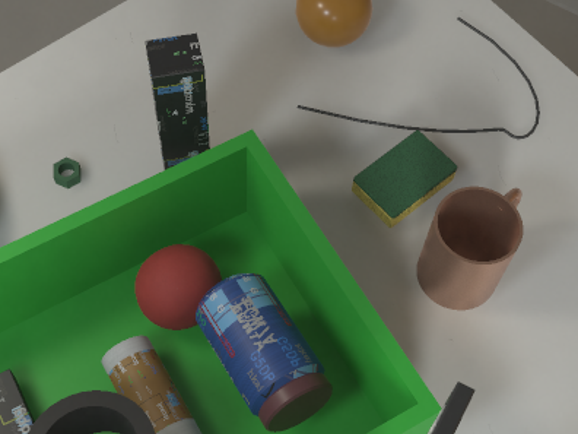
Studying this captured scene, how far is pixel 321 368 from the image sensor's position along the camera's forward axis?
0.795m

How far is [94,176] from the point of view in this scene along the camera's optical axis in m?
0.973

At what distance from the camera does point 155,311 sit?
33.07 inches

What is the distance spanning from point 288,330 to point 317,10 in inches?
14.73

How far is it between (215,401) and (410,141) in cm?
33.0

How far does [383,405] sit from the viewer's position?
2.732ft

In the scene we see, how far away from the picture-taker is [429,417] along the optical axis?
0.739m

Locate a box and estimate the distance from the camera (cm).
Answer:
[178,97], 83.5 cm

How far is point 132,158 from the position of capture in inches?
38.76

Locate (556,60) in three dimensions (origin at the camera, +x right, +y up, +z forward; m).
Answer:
(0.293, 0.170, 1.066)

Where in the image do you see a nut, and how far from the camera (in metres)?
[70, 179], 0.954 metres

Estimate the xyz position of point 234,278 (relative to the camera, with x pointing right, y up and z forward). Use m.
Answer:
(-0.047, -0.052, 0.816)

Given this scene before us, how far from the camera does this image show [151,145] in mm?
993

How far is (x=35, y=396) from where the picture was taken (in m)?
0.855

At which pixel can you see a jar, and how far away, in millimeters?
(263,351), 779 millimeters
